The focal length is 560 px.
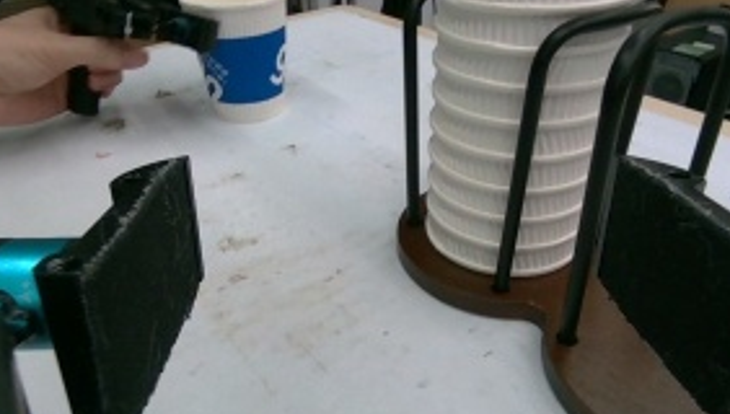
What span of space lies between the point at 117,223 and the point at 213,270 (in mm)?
212

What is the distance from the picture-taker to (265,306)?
0.264 m

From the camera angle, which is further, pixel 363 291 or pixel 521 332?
pixel 363 291

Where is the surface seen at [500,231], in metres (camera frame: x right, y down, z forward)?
(0.059, 0.011, 0.245)

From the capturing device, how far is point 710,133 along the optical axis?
0.215 meters

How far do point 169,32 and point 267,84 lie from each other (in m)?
0.082

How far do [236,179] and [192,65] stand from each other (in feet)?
0.809

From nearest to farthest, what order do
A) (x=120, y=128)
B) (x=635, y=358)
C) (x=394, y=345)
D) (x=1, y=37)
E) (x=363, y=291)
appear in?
(x=635, y=358) < (x=394, y=345) < (x=363, y=291) < (x=1, y=37) < (x=120, y=128)

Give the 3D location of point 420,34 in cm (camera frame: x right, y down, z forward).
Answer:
(6.1, -19.1, 63.0)

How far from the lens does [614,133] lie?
0.175 meters

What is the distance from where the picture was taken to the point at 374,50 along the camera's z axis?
1.917ft

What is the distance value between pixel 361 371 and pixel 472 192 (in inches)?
3.51

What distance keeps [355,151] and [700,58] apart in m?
1.360

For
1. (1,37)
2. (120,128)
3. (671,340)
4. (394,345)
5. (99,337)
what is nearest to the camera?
(99,337)

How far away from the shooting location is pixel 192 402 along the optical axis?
0.218m

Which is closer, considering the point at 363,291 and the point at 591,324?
the point at 591,324

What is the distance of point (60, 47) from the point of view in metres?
0.373

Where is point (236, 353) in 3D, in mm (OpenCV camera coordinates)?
(-55, 63, 239)

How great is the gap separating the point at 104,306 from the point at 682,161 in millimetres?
383

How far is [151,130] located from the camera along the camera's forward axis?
1.427ft

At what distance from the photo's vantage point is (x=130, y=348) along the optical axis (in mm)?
82

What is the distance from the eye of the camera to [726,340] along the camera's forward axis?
3.16 inches

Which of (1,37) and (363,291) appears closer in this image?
(363,291)
